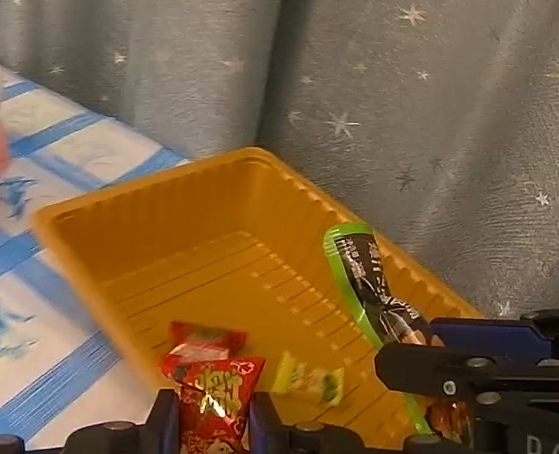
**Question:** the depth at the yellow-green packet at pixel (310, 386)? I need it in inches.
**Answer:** 13.0 inches

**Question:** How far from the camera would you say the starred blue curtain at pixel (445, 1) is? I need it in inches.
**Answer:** 16.5 inches

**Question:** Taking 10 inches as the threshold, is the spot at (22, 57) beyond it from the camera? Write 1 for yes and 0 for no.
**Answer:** 1

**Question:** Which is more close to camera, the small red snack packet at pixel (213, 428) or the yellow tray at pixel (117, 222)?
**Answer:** the small red snack packet

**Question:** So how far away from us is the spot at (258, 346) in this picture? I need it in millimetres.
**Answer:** 366 millimetres

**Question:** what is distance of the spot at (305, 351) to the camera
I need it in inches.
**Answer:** 14.6 inches

